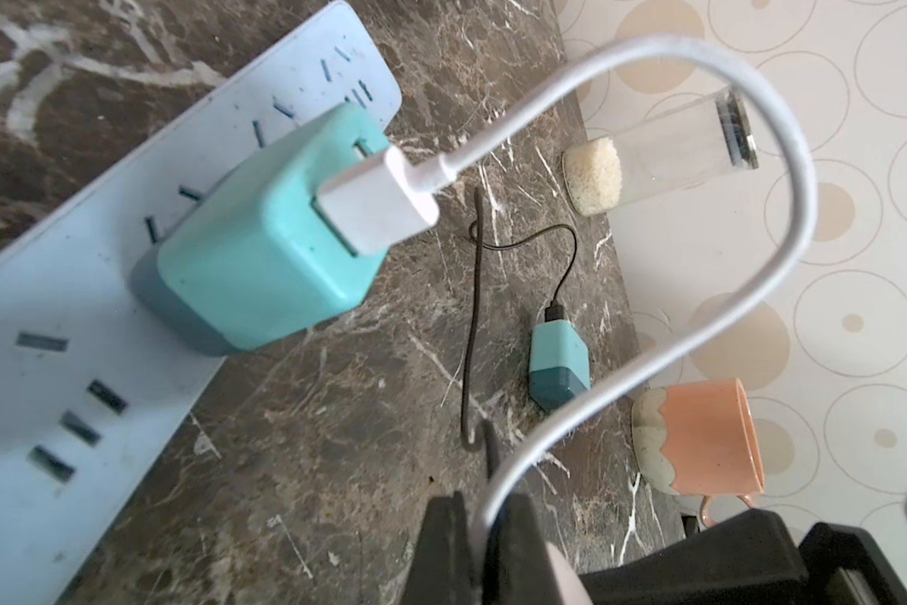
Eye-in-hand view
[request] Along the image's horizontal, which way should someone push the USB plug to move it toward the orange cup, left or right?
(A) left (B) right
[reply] (B)
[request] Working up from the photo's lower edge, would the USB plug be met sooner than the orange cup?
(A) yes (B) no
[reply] (B)
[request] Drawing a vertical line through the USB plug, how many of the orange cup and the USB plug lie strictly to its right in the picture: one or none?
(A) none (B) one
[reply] (B)
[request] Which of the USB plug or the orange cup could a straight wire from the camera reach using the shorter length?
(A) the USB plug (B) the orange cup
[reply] (A)
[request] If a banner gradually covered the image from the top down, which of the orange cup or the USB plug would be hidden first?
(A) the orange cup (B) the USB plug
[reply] (B)
